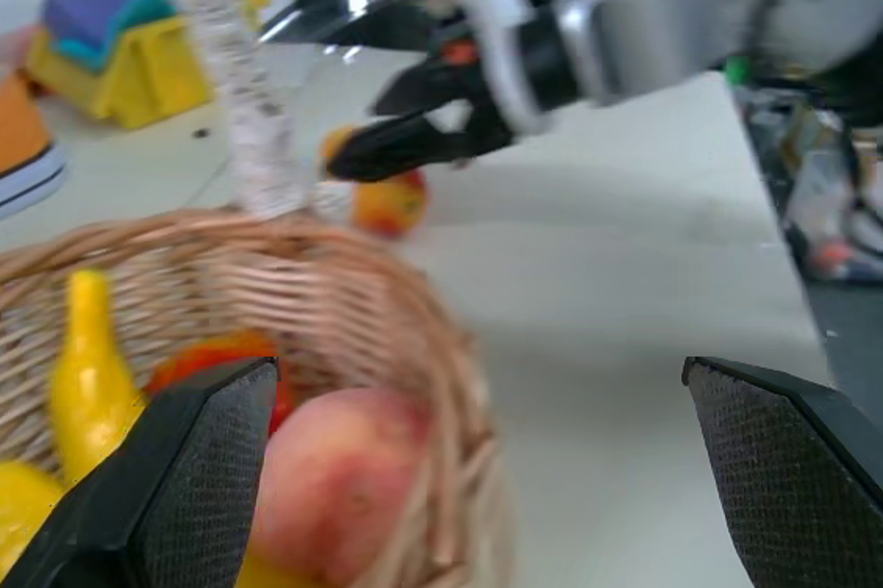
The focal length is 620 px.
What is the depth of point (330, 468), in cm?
17.7
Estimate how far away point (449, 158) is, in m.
0.299
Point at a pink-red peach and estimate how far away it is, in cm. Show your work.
Position in the image: (339, 480)
Opposite edges: (291, 571), (375, 390)
Size in pixels = √((375 - 291)² + (571 - 390)²) = 200 px
Physical size ≈ 5.9 cm
Distance from the camera = focal length × physical size / size in pixels = 620 × 5.9 / 200 = 18.3 cm
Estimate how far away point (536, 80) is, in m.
0.251
